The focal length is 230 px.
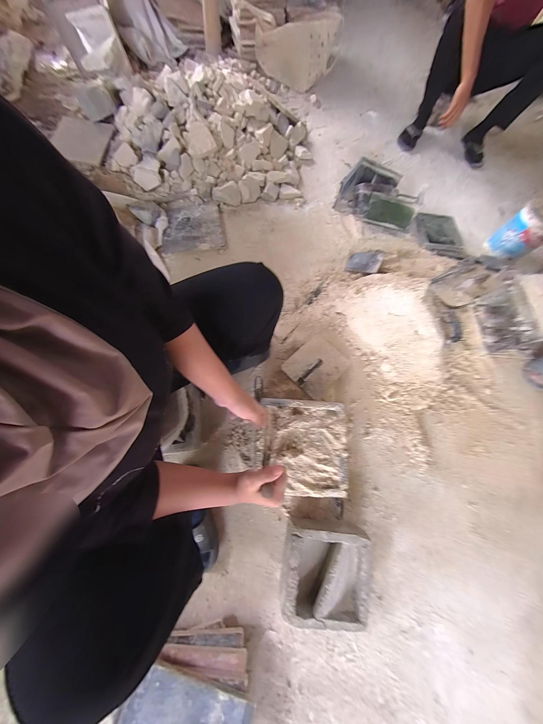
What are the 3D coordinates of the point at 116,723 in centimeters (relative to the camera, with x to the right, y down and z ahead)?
(-30.9, 72.1, 45.6)

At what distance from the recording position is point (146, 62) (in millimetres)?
1163

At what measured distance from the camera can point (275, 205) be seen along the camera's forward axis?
1.027 meters

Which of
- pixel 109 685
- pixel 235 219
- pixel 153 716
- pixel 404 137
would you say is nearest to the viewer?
pixel 109 685

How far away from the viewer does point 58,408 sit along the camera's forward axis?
6.78 inches

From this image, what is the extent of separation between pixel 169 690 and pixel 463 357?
1.238 m

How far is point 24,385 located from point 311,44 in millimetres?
1959

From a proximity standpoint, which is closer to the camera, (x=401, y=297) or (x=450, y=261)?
(x=401, y=297)

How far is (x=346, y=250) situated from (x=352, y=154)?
1.936 feet

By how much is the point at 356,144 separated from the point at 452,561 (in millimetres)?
1755

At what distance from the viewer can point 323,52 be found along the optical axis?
1.199 metres

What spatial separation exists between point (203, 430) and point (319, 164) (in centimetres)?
131.9

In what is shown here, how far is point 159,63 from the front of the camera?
115.9cm

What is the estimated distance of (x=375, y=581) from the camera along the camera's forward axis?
2.072 ft

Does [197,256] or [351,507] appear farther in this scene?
[197,256]

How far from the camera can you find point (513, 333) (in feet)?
2.512

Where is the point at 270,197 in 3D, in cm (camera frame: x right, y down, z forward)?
(-0.2, -73.0, 101.5)

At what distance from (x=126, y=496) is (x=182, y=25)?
200.4 cm

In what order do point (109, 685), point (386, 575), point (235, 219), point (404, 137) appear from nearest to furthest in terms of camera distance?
1. point (109, 685)
2. point (386, 575)
3. point (235, 219)
4. point (404, 137)

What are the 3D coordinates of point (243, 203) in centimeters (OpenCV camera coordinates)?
(-12.3, -69.0, 99.3)

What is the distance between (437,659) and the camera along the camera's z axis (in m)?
0.568

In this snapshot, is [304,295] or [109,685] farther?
[304,295]

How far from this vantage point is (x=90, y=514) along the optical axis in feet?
0.766
